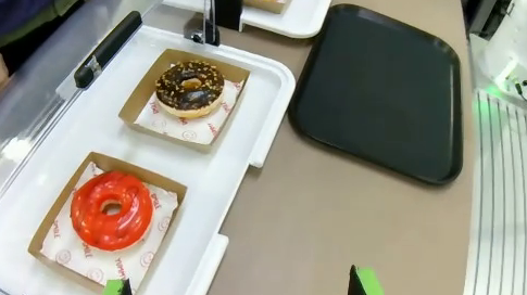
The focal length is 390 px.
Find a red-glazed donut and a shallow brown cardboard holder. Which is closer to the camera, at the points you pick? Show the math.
Red-glazed donut: at (103, 231), depth ≈ 39.9 cm
Shallow brown cardboard holder: at (236, 74), depth ≈ 54.9 cm
Depths: 39.9 < 54.9
Answer: red-glazed donut
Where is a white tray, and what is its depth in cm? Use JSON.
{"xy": [178, 280], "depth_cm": 40.3}
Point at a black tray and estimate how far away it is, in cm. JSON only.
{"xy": [376, 98], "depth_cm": 55.6}
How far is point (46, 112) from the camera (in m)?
0.289
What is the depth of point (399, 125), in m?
0.529
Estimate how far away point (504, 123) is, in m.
0.685
